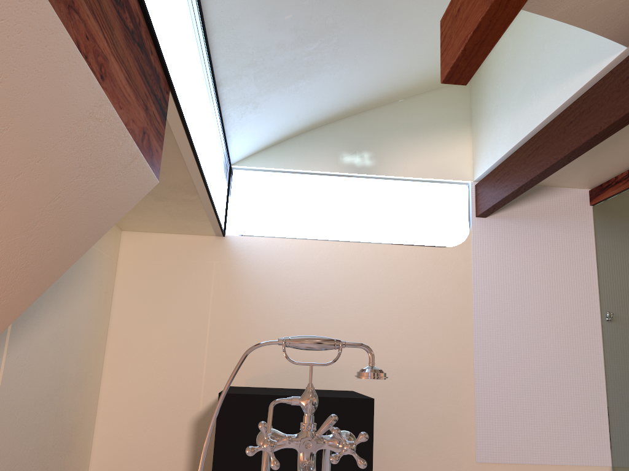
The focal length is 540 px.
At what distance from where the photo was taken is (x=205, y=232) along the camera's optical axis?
4217 mm

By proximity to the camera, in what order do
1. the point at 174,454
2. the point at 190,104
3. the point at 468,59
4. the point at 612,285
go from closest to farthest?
the point at 468,59, the point at 190,104, the point at 174,454, the point at 612,285

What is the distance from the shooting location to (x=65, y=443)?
3414 mm

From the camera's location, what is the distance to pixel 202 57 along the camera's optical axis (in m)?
2.88

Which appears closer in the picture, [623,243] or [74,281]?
[74,281]

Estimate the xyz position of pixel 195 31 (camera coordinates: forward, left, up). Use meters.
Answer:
(2.66, 0.58, 1.10)

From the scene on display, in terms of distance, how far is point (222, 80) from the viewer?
321cm

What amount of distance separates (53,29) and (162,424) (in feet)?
11.5

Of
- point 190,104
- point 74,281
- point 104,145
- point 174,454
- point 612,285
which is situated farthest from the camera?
point 612,285

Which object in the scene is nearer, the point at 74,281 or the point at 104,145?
the point at 104,145

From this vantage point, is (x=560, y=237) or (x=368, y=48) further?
(x=560, y=237)

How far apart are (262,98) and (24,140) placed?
2.67m

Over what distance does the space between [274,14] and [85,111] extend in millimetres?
1887

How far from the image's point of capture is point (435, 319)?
4340 mm

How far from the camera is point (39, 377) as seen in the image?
2932mm

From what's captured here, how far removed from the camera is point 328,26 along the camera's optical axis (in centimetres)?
322

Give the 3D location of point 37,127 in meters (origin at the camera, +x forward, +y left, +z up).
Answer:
(1.16, 0.59, 0.28)

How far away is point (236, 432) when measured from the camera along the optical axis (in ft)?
9.83

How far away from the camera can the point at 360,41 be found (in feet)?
11.6

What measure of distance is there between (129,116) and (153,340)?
2909 millimetres

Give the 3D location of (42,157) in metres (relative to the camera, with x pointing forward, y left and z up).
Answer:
(1.25, 0.62, 0.23)

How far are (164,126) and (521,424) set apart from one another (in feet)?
11.8

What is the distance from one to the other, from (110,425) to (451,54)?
3446 mm
